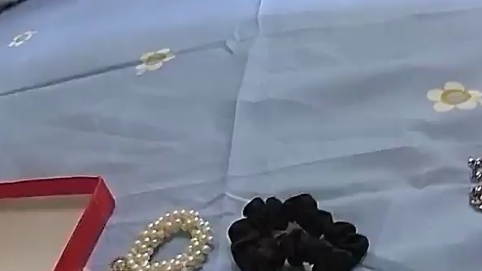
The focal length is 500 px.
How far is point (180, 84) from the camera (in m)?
0.492
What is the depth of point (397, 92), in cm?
41.0
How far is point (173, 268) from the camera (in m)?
0.320
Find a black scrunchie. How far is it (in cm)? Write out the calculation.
Location: (293, 230)
Edges: (228, 236), (366, 237)
Span in pixels = sqrt((366 - 228)^2 + (237 - 236)^2) = 138 px
Real span ≈ 8.9 cm
Distance from the camera = focal length * real span / span in pixels = 500 * 8.9 / 138 = 32.2 cm
